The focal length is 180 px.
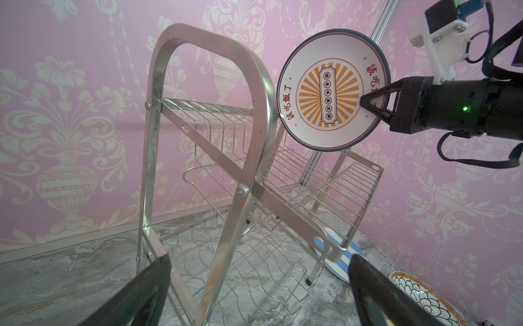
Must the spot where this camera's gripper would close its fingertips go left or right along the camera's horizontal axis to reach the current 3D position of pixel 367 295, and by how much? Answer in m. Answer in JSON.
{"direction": "right", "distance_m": 0.048}

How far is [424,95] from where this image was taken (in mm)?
230

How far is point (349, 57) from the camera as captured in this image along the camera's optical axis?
12.31 inches

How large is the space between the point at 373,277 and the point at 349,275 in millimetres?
22

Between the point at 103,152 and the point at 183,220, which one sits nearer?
the point at 103,152

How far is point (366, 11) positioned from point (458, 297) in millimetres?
975

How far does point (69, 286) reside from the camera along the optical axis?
0.310 m

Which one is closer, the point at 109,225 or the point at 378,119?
the point at 378,119

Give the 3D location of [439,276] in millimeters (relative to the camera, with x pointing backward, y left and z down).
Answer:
(-650, -639, 389)

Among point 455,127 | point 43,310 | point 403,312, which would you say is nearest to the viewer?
point 403,312

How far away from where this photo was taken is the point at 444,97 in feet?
0.722

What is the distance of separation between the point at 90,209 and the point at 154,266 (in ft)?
1.459

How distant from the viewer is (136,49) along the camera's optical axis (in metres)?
0.316

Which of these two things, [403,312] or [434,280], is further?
[434,280]

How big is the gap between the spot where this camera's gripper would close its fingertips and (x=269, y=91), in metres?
0.091

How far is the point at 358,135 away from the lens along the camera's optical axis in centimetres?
32.8

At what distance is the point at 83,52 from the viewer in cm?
27.8

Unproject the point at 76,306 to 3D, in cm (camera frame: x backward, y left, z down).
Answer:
(-29.2, 29.4, 22.0)

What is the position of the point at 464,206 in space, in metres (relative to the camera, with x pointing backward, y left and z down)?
(-0.599, -0.675, 0.144)

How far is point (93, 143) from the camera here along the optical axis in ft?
1.117

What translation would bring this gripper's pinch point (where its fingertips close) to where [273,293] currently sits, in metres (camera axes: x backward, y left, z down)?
(-0.325, -0.034, 0.237)

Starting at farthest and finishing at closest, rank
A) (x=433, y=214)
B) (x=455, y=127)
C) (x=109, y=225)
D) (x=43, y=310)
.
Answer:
1. (x=433, y=214)
2. (x=109, y=225)
3. (x=43, y=310)
4. (x=455, y=127)

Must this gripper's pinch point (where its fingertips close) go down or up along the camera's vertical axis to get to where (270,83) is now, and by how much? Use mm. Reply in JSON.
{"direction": "up", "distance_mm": 95}

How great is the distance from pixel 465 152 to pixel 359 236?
1.422ft

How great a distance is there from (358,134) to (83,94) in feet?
1.546

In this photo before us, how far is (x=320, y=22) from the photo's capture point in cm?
54.4

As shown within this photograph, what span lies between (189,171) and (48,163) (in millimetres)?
257
